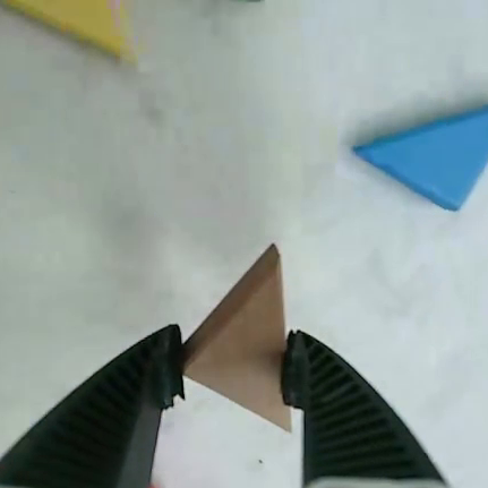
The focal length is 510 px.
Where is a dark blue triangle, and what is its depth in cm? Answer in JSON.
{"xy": [441, 157], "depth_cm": 15.5}
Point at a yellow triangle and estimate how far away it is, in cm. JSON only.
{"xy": [99, 22], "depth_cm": 13.6}
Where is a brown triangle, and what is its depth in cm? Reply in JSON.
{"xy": [231, 367], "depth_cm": 12.2}
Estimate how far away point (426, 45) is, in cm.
15.6
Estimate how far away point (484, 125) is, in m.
0.15
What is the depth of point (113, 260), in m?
0.16
